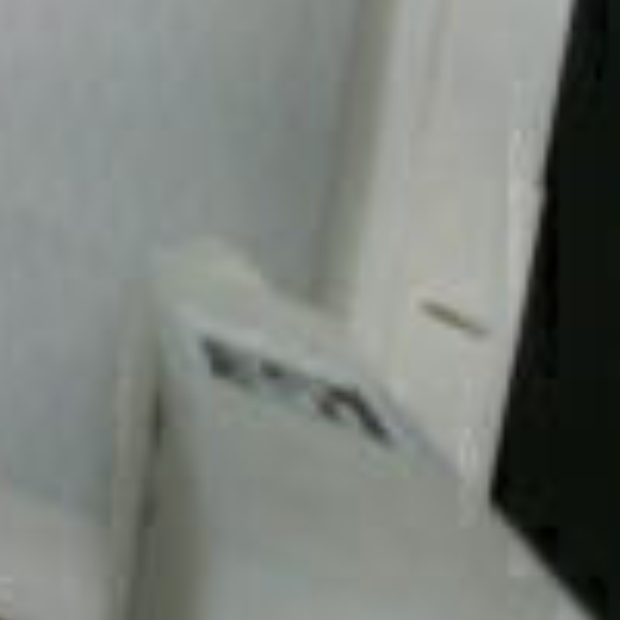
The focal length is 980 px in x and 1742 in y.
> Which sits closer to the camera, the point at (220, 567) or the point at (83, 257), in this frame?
point at (220, 567)
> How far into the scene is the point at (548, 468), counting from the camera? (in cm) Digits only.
20.6
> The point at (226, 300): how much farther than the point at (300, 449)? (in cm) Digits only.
3.4
